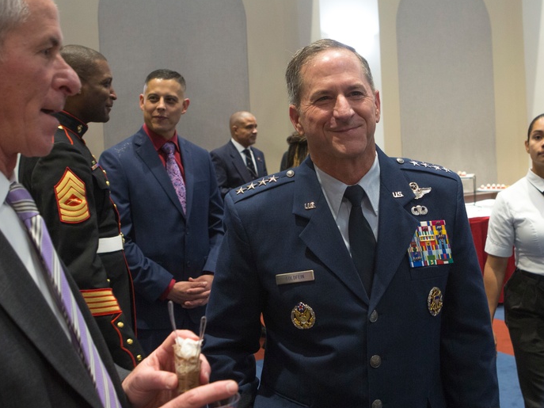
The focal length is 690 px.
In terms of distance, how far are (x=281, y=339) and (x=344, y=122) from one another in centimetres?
60

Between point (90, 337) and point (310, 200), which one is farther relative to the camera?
point (310, 200)

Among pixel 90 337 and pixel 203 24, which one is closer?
pixel 90 337

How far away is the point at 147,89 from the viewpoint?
4.02m

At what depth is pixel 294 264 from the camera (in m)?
1.79

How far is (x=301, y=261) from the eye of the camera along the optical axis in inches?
70.4

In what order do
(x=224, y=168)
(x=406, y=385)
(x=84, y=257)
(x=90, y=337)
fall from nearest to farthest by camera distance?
(x=90, y=337)
(x=406, y=385)
(x=84, y=257)
(x=224, y=168)

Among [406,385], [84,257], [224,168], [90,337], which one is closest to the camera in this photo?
[90,337]

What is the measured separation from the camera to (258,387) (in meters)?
1.95

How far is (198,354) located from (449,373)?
0.93 meters

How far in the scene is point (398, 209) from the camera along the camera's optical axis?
1.83 m

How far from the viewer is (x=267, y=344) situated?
6.21 ft

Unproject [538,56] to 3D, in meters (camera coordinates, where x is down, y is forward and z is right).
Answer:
(-2.07, 9.66, 3.74)

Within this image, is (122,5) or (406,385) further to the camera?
(122,5)

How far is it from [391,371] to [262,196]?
573 millimetres

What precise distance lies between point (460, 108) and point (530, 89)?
3.39ft

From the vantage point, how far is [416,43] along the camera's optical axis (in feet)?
30.6

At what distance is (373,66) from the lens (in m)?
8.05

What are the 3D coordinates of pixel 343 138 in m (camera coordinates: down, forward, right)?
(-0.18, 1.85, 0.19)

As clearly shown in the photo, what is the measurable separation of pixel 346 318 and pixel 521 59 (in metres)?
9.06

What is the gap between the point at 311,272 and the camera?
69.4 inches

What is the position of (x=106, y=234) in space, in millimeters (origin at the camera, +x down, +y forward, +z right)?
(115, 2671, -635)

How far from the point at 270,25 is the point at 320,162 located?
6.87 meters
